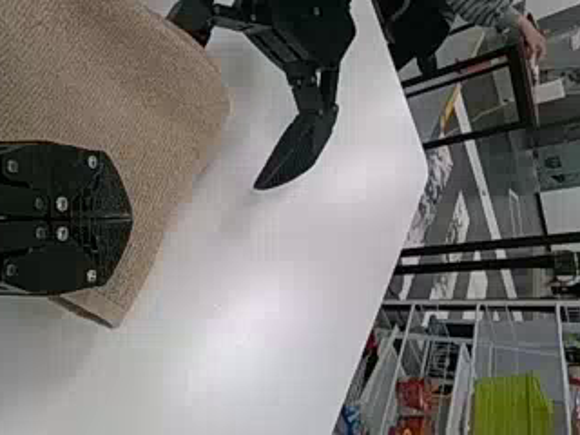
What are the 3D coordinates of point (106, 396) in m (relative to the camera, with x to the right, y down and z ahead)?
(-0.113, 0.110, 0.233)

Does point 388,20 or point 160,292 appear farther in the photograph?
point 388,20

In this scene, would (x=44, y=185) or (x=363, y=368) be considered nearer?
(x=44, y=185)

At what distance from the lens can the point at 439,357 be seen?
8.103 ft

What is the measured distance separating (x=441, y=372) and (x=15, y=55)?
2.67 meters

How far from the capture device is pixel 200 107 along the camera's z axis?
10.25 inches

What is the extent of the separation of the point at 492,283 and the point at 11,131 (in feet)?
19.52

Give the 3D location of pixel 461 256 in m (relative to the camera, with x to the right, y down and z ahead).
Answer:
(1.774, 0.406, 4.221)

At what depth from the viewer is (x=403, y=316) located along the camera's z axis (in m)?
2.52

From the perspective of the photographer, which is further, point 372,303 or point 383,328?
point 383,328

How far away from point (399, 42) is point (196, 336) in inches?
80.35

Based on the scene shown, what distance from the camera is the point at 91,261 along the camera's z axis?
0.16 m

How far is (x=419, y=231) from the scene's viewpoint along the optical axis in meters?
3.25

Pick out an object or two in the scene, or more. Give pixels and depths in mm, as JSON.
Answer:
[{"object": "towel", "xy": [71, 73], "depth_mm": 206}]

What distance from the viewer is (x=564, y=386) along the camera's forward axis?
145.5 centimetres

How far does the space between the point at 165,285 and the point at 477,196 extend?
5.49 m

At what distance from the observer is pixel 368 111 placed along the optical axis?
0.62 metres

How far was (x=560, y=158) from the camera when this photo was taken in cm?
797.3
